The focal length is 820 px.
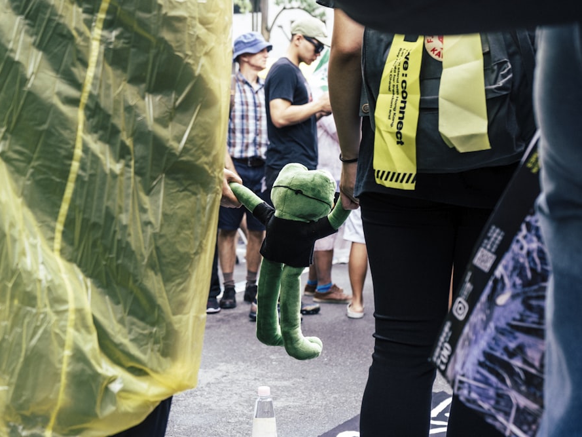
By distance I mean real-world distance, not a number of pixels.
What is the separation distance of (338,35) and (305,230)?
543mm

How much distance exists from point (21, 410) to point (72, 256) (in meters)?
0.30

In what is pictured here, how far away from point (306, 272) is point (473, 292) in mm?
6238

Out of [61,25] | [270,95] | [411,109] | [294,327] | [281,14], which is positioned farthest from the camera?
[281,14]

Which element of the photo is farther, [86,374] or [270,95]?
[270,95]

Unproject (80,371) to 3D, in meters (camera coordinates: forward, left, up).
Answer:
(1.52, 0.39, -0.28)

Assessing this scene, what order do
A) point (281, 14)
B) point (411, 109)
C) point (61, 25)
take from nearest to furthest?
point (61, 25), point (411, 109), point (281, 14)

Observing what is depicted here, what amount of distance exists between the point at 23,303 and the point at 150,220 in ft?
0.91

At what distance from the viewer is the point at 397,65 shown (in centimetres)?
193

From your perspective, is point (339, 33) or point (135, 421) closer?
point (135, 421)

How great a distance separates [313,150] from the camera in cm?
528

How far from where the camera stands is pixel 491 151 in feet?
5.97

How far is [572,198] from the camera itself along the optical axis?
40.4 inches

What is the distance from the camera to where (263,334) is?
239 centimetres

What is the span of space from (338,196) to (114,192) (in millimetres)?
1081

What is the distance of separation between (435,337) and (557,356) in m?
0.91

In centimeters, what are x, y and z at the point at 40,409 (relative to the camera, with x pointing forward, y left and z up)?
(153, 47, -35)

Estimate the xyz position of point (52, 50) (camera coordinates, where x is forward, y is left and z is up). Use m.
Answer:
(1.52, 0.44, 0.31)

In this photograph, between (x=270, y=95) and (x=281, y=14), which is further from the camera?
(x=281, y=14)

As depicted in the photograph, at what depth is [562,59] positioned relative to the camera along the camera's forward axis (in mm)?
1024

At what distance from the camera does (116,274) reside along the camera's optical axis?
1570 millimetres

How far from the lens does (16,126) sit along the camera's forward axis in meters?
1.54

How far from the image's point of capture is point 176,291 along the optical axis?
1.64m
